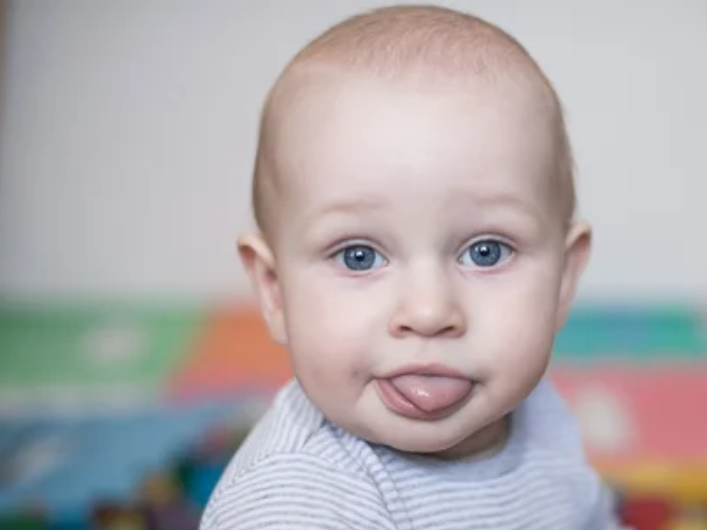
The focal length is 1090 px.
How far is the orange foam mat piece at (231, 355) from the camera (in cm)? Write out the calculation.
Opposite edges: (174, 375), (290, 375)
True span ≈ 17.9 cm
Span in pixels = 290 - 174 = 116 px
Depth = focal length * true span / span in pixels = 1090 * 17.9 / 116 = 168.2 cm
